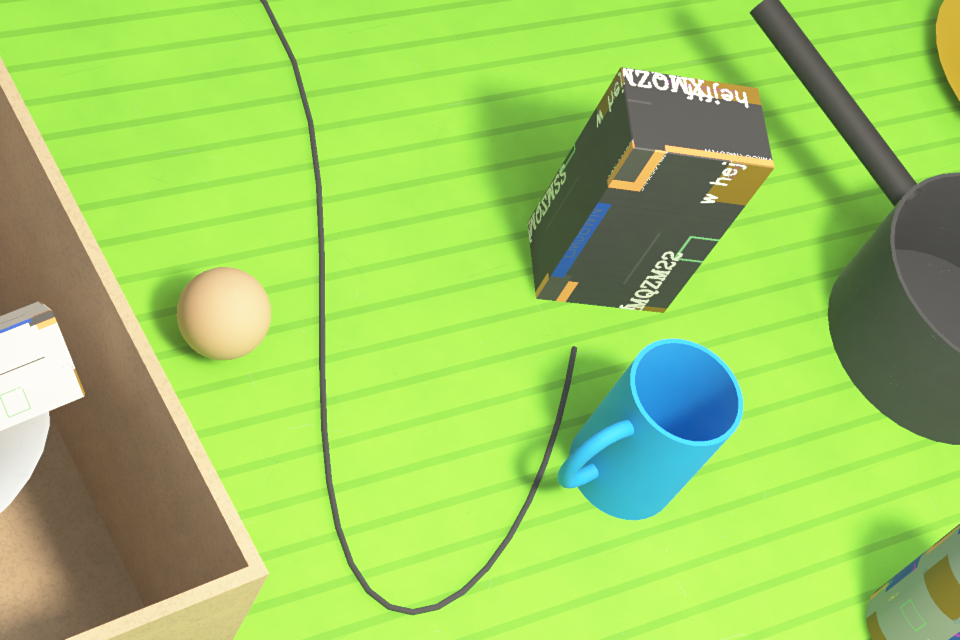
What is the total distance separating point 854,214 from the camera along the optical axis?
134.1 centimetres

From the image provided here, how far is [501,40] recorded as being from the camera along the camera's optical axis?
1.32 m

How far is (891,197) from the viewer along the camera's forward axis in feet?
4.08

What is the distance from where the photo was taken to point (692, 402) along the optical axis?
44.36 inches

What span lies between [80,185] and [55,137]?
39 mm

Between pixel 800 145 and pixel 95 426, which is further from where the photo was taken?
pixel 800 145

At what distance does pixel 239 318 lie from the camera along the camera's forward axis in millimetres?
1060

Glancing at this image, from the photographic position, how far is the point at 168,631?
84.5cm

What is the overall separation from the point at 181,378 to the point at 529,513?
230mm

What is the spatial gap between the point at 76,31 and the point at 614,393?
439 mm

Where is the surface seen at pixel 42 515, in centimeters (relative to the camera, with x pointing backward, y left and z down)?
(-100.7, 24.7, 11.0)

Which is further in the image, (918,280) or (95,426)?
(918,280)

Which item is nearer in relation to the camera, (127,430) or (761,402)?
(127,430)

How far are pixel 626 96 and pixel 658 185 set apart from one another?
0.193 ft

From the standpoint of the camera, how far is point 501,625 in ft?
3.50

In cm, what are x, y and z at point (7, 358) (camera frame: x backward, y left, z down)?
(-86.8, 22.9, 1.9)

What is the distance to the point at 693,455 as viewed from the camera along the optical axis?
1.06 meters
